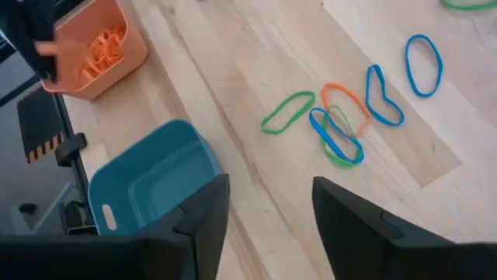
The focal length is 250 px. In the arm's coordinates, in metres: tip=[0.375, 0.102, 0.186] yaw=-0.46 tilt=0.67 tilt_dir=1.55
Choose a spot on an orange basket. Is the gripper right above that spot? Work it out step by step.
Orange basket: pixel (101, 15)
Where the gripper would land: (312, 195)
Gap right in the picture ≈ -0.300 m
Gap up in the picture ≈ 0.274 m
Picture right, in the arm's axes = (cos(yaw), sin(yaw)) = (cos(-0.46), sin(-0.46)) = (0.896, -0.444)
Picture up, in the arm's axes = (-sin(yaw), cos(yaw)) = (0.444, 0.896)
Move = gap right · picture right + gap up · picture up = -0.300 · (0.896, -0.444) + 0.274 · (0.444, 0.896) = (-0.147, 0.379) m
Goal = tip + move = (0.375, 0.102) + (-0.147, 0.379) = (0.228, 0.481) m
Distance to move = √((-0.147)² + 0.379²) = 0.407 m
Lined up (within 0.02 m)? 0.407 ≥ 0.02, so no
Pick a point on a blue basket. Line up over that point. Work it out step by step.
Blue basket: pixel (156, 174)
Where the gripper would land: (312, 195)
Gap right in the picture ≈ -0.204 m
Gap up in the picture ≈ 0.029 m
Picture right, in the arm's axes = (cos(yaw), sin(yaw)) = (cos(-0.46), sin(-0.46)) = (0.896, -0.444)
Picture up, in the arm's axes = (-sin(yaw), cos(yaw)) = (0.444, 0.896)
Move = gap right · picture right + gap up · picture up = -0.204 · (0.896, -0.444) + 0.029 · (0.444, 0.896) = (-0.170, 0.117) m
Goal = tip + move = (0.375, 0.102) + (-0.170, 0.117) = (0.205, 0.219) m
Distance to move = √((-0.170)² + 0.117²) = 0.206 m
Already lined up (within 0.02 m)? 0.206 ≥ 0.02, so no
